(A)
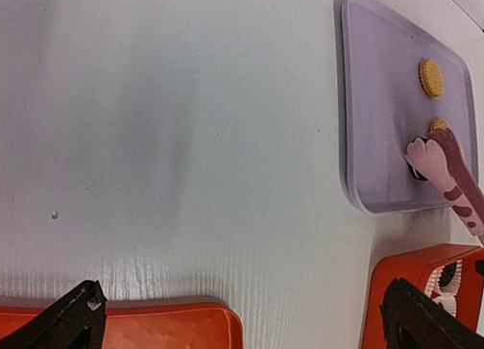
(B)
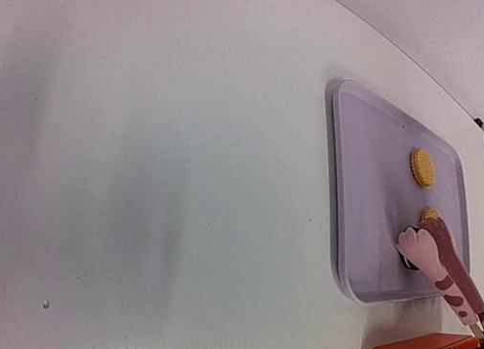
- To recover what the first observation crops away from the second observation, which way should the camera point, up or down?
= up
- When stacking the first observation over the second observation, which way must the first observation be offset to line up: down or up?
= down
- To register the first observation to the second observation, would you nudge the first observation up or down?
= down
